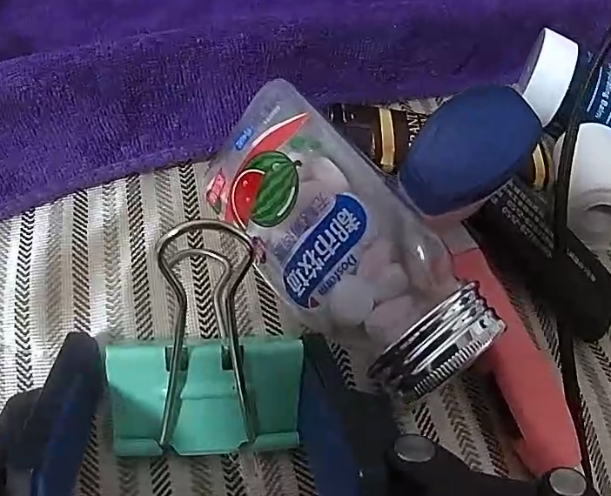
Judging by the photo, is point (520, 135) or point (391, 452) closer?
point (391, 452)

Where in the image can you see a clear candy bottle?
(343,235)

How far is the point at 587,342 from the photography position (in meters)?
0.145

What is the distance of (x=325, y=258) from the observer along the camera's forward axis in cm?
11.4

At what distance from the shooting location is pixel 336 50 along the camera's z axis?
153 mm

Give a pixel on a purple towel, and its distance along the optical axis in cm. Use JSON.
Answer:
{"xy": [204, 26], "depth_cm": 13.6}

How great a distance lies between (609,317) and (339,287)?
3.55 inches

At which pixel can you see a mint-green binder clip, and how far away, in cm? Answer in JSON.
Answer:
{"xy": [204, 396], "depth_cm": 10.8}

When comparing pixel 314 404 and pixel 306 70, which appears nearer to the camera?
pixel 314 404

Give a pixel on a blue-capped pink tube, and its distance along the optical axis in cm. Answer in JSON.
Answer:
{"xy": [469, 152], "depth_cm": 11.2}

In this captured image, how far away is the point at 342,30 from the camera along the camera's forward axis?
149mm

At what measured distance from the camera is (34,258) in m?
0.131

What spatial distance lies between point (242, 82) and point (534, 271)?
100mm

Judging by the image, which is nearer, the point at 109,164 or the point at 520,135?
the point at 520,135

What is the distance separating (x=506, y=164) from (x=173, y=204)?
0.090 meters

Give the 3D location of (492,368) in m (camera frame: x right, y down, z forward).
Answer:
(0.048, 0.030, 0.127)

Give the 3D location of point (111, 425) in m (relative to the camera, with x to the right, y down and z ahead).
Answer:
(-0.040, 0.039, 0.105)

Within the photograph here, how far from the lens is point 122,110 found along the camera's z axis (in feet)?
0.445

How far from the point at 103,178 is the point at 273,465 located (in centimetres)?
9.2

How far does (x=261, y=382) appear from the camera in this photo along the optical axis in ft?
0.361

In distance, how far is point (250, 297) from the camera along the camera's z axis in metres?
0.136
